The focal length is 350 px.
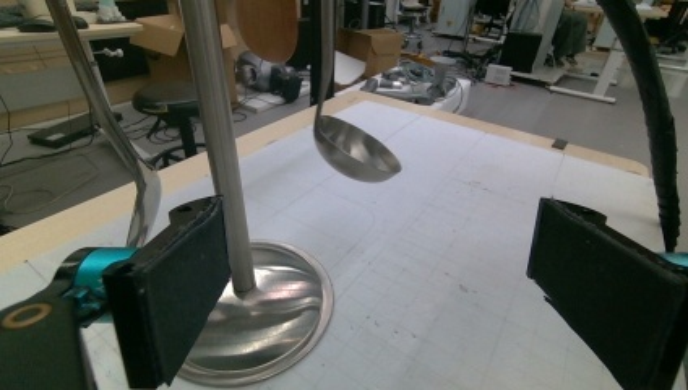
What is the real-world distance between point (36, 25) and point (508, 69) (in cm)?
321.5

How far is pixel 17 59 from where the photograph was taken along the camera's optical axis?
55.84 inches

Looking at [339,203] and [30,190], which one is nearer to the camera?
[339,203]

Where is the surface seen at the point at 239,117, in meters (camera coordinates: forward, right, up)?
(2.226, -0.665, 0.486)

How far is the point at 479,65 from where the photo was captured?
3447 mm

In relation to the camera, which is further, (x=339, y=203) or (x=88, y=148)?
(x=88, y=148)

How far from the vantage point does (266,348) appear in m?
0.258

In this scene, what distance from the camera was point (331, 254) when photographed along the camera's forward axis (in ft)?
1.148

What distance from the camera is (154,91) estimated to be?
130.7cm

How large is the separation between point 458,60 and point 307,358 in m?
3.833

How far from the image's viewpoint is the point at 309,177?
46.9 centimetres

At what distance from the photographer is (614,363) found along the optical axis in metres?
0.062

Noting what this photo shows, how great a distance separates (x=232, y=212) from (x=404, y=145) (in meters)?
0.379

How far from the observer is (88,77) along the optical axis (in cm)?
16.9

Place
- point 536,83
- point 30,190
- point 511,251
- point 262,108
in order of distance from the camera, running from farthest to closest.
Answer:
1. point 536,83
2. point 262,108
3. point 30,190
4. point 511,251

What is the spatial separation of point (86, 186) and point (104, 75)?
1072mm

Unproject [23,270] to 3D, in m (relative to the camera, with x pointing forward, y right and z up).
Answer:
(0.314, -0.288, -0.068)
